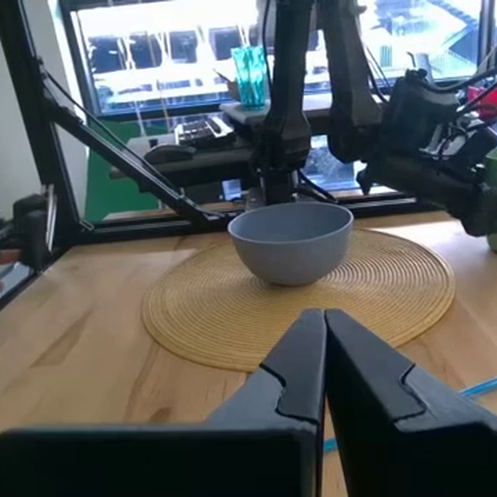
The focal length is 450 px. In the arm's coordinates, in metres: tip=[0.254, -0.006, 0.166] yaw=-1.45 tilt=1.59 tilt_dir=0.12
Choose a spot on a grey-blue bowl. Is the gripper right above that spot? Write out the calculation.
Grey-blue bowl: at (312, 246)
Spot straight below the gripper: below the picture
Offset right in the picture: about 0.007 m
Offset up in the picture: about 0.342 m
Picture right, in the arm's axes = (cos(yaw), sin(yaw)) = (cos(-1.45), sin(-1.45)) = (0.121, -0.993)
Picture up, in the arm's axes = (-sin(yaw), cos(yaw)) = (0.993, 0.121)
Move = offset right * picture right + offset up * picture up = 0.007 * (0.121, -0.993) + 0.342 * (0.993, 0.121) = (0.340, 0.034) m
Goal = tip + move = (0.254, -0.006) + (0.340, 0.034) = (0.594, 0.028) m
Length of the move = sqrt(0.340^2 + 0.034^2) = 0.342 m
Lined up (within 0.02 m)? 0.342 >= 0.02, so no
